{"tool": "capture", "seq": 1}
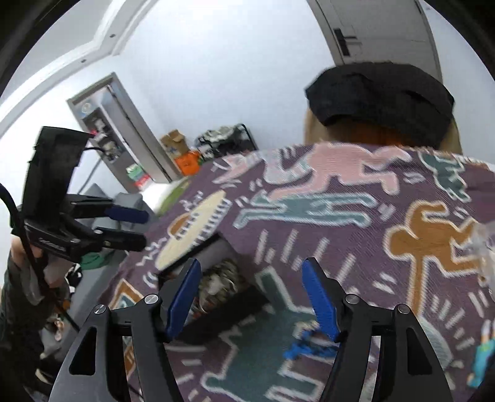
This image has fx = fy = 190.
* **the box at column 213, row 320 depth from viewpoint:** 7.1 in.
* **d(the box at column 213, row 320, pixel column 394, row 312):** 6.9 in.
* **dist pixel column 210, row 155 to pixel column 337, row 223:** 81.3 in.
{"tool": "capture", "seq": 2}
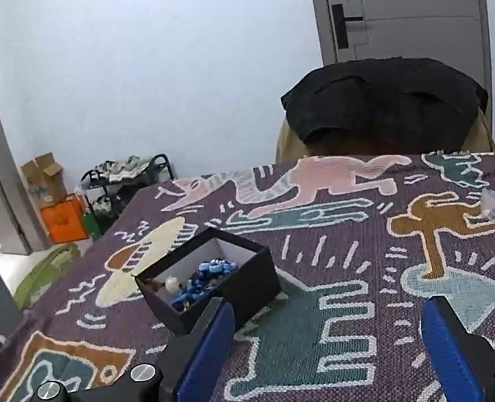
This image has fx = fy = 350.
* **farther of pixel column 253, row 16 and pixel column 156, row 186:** Pixel column 253, row 16.
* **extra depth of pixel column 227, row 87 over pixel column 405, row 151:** 44.7 in.
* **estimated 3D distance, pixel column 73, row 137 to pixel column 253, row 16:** 59.6 in.
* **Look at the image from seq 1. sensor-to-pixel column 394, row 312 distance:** 2.4 in.
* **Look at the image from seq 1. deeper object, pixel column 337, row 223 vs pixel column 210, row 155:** Pixel column 210, row 155.
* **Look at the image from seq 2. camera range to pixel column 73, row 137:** 90.1 in.
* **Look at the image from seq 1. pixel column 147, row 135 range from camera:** 92.1 in.
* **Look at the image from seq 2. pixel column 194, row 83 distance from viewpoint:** 74.7 in.
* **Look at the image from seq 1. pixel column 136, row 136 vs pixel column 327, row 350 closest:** Pixel column 327, row 350.
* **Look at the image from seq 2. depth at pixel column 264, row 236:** 19.0 in.
